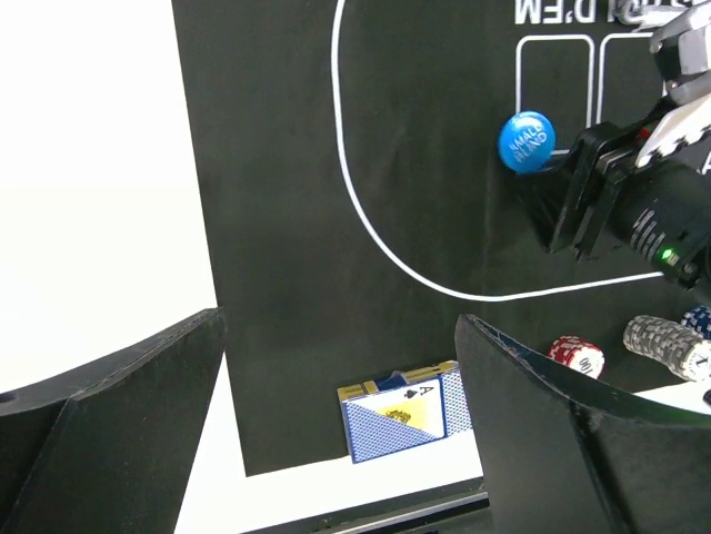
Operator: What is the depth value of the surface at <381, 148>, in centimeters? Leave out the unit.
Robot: 34.3
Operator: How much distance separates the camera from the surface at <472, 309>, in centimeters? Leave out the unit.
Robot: 39.5
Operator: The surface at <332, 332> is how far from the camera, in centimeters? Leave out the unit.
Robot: 37.0
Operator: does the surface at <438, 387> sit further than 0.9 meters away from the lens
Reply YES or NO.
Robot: NO
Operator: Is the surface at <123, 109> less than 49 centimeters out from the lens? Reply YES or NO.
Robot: YES
